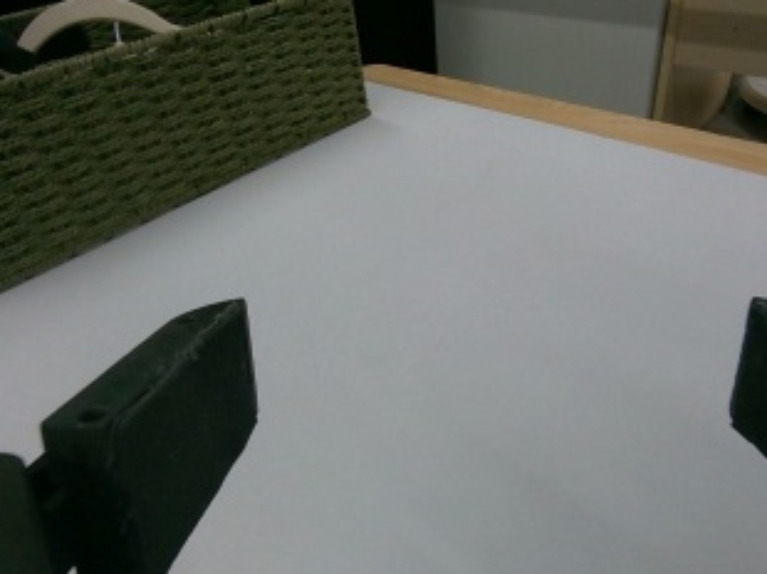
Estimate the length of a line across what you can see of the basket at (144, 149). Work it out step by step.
Physical span: about 11.6 cm
Opposite edges: (108, 51), (155, 215)
Span in pixels = sqrt((155 - 108)^2 + (215 - 51)^2) = 171 px
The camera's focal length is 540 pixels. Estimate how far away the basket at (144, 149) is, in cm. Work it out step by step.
Distance = focal length * physical span / span in pixels = 540 * 11.6 / 171 = 36.6 cm
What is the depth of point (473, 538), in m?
0.203
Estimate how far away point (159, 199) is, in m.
0.411
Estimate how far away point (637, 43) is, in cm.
139.5
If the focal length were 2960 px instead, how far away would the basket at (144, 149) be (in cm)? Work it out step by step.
Distance = focal length * physical span / span in pixels = 2960 * 11.6 / 171 = 200.8 cm
